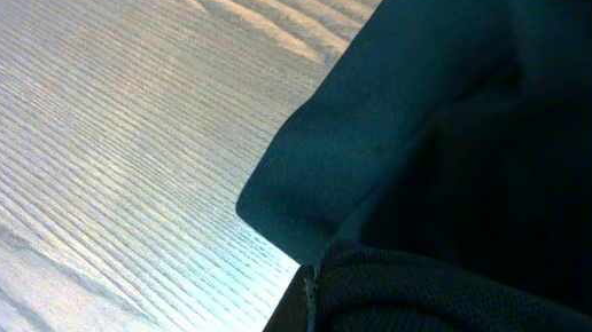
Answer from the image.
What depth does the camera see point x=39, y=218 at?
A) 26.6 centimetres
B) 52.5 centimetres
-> A)
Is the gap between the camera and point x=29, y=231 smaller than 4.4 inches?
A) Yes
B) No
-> B)
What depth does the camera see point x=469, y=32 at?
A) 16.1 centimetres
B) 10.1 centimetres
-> A)
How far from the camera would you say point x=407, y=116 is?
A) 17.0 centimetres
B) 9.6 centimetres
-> A)
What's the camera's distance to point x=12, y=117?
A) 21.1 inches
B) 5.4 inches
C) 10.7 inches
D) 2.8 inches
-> C)
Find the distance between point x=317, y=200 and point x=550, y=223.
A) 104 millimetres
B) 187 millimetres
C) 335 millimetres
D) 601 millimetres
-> A)
